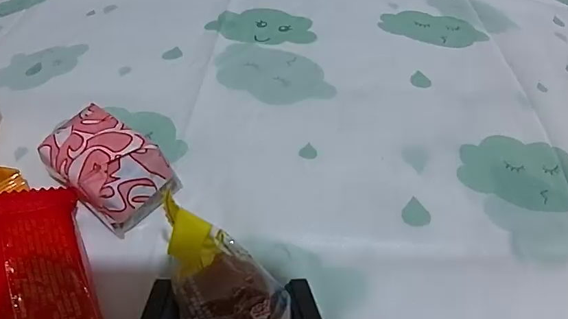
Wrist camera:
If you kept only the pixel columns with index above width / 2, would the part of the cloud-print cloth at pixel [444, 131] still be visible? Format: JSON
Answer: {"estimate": "yes"}
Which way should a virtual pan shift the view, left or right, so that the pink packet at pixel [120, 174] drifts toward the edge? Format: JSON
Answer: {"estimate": "right"}
